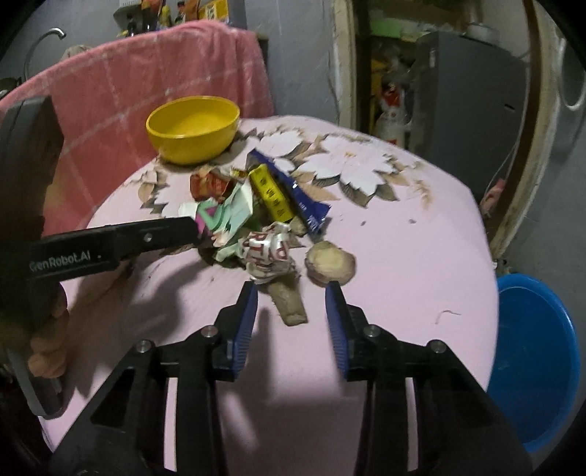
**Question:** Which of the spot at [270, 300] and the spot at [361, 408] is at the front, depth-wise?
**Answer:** The spot at [361, 408].

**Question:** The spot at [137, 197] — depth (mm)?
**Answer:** 231 millimetres.

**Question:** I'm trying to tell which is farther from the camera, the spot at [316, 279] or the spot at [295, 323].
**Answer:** The spot at [316, 279].

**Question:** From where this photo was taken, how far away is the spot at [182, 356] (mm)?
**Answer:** 65 millimetres.

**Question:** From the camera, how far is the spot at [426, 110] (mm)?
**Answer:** 851 millimetres.

